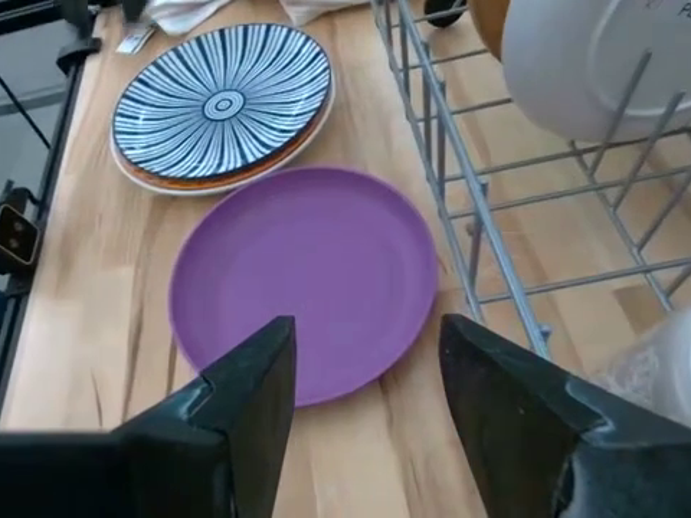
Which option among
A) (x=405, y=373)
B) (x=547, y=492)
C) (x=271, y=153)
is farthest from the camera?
(x=271, y=153)

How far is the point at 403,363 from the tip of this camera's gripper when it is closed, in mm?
211

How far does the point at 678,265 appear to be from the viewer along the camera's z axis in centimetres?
31.9

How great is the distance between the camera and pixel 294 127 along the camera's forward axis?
39.8cm

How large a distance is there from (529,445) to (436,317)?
0.26 metres

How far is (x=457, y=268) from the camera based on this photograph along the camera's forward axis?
338 millimetres

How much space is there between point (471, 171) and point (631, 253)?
212 mm

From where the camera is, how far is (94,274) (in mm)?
393

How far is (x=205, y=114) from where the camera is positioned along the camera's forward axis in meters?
0.44

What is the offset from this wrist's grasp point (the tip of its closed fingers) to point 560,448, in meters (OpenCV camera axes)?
(0.021, 0.006, -0.048)

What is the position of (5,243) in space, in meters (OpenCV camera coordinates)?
(-0.285, -0.013, 0.378)

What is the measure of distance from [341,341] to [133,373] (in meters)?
0.16

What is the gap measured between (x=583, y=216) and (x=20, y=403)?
44.3 cm

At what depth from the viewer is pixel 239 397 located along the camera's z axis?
6.6 centimetres

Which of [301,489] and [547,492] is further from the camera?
[301,489]

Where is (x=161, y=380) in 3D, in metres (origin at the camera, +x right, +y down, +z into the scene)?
(-0.133, 0.088, 0.331)

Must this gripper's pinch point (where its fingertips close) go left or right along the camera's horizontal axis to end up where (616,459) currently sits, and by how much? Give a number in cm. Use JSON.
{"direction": "right", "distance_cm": 2.3}

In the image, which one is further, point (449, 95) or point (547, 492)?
point (449, 95)

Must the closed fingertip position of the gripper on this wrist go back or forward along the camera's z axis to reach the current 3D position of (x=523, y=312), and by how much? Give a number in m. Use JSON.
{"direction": "forward", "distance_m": 0.038}

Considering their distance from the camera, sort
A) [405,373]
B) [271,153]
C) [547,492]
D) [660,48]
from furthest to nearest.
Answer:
[271,153] → [405,373] → [660,48] → [547,492]

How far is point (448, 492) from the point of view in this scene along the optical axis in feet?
0.88

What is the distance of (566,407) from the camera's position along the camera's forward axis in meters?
0.06

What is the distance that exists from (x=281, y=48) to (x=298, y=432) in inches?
14.41

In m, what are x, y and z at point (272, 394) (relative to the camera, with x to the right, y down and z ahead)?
(-0.012, 0.023, 0.078)

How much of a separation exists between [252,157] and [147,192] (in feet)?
0.40

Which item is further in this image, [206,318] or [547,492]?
[206,318]

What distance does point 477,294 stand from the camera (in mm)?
331
